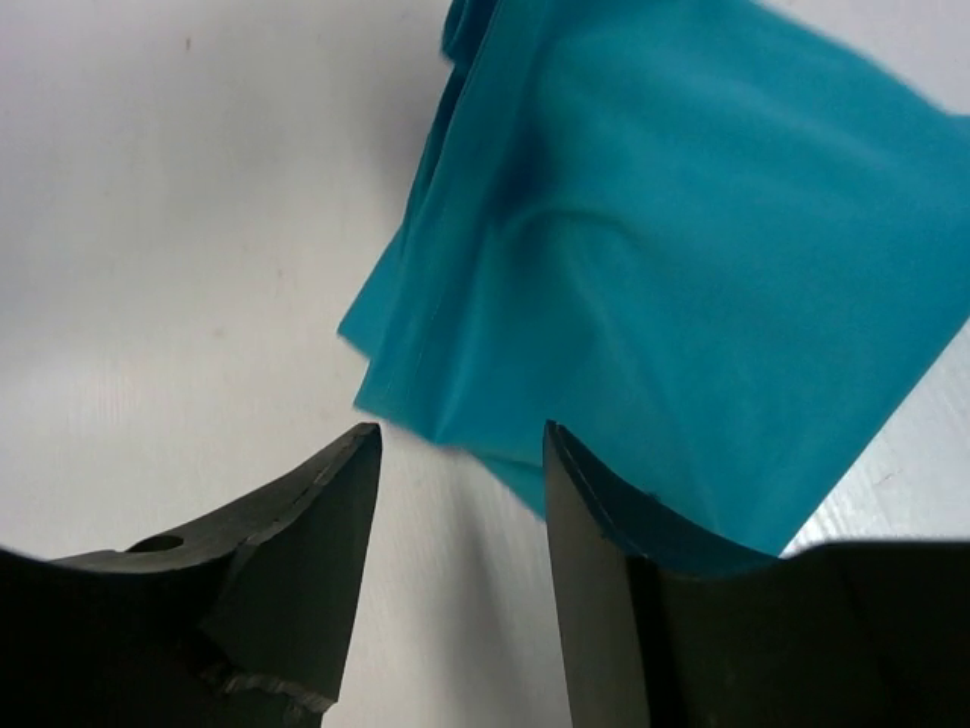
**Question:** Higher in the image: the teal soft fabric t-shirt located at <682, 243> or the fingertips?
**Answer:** the teal soft fabric t-shirt located at <682, 243>

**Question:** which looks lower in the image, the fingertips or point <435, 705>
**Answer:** point <435, 705>

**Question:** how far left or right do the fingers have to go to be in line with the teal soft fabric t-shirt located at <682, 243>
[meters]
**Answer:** 0.072 right

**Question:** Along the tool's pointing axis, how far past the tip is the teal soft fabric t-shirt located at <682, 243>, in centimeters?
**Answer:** 7.9

